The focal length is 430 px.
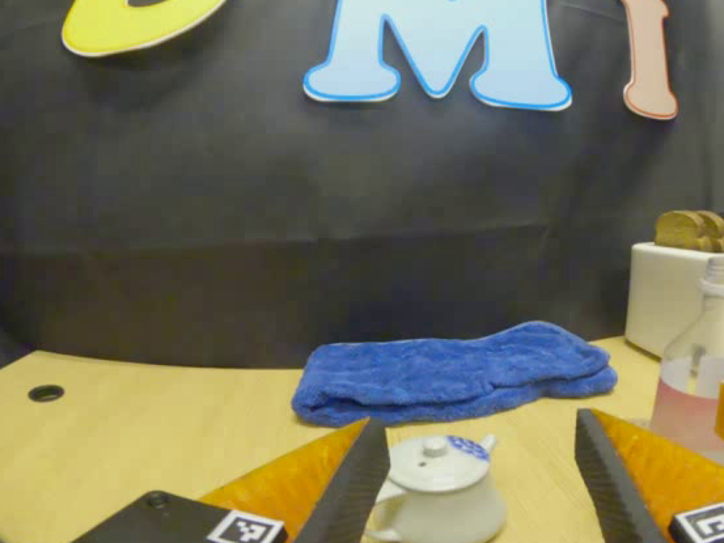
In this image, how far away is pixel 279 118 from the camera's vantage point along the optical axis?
1.660ft

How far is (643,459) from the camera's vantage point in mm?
88

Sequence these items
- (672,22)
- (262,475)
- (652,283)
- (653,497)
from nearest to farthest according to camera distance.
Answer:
1. (653,497)
2. (262,475)
3. (652,283)
4. (672,22)

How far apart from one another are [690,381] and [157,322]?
609 millimetres

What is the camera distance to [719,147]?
0.52m

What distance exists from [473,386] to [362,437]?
31.3cm

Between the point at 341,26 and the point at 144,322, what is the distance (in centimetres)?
54.2

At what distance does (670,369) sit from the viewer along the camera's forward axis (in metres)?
0.17

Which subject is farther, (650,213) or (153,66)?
(650,213)

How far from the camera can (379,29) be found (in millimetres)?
489

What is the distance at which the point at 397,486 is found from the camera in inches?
8.40

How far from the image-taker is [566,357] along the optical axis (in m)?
0.45

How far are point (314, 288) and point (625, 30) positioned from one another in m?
0.70

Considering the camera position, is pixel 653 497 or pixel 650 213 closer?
pixel 653 497

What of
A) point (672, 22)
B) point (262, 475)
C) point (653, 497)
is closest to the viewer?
point (653, 497)

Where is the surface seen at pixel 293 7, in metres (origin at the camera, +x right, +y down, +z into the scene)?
(-0.127, -0.415, 0.483)

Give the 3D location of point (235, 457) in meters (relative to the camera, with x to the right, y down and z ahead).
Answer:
(-0.130, 0.194, 0.345)

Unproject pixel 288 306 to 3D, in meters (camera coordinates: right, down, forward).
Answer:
(-0.099, 0.054, 0.553)

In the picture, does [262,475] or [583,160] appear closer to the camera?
[262,475]

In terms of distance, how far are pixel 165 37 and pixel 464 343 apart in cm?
64.7

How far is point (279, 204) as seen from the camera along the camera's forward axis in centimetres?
52.6

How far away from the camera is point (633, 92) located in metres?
0.52

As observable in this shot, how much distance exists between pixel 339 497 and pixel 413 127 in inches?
20.08
